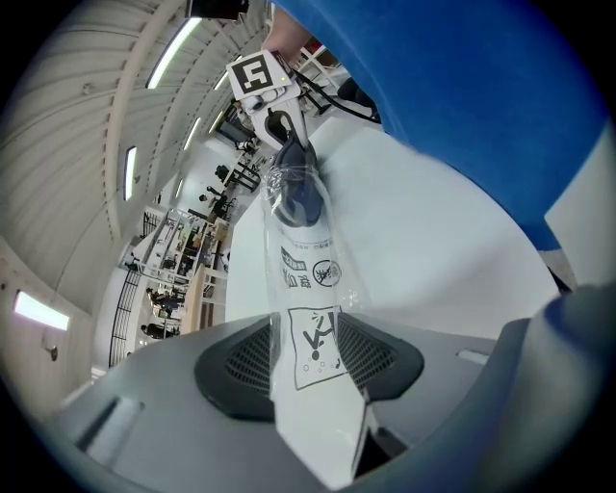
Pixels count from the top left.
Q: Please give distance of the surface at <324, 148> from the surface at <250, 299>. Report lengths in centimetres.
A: 43.5 cm
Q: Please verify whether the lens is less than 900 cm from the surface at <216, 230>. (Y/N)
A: Y
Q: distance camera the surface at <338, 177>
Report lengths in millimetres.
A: 267 mm
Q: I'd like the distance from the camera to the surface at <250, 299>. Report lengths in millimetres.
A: 336 mm
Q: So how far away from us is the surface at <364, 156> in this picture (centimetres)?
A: 23.8 cm
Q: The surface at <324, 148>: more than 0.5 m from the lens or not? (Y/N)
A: N
